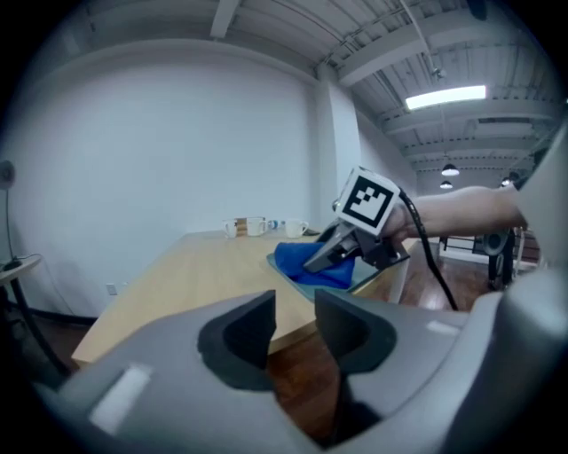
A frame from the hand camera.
the depth at the surface at (203, 191)? -> approx. 34.9 inches
Estimate the camera's range to the surface at (306, 287). -> approx. 8.7 inches
Estimate the camera's range to the surface at (311, 259). -> approx. 8.7 inches
Compute the norm of the vector from the surface at (203, 191) to the surface at (311, 176). -> approx. 40.6 inches
Going by depth from the camera, is the surface at (311, 176) the nearer one relative to the surface at (400, 184)? -> yep
Which has the larger distance to the camera, the surface at (198, 226) or the surface at (350, 160)? -> the surface at (350, 160)
How far is it from the surface at (306, 287) over to the surface at (350, 160)? -> approx. 59.6 inches
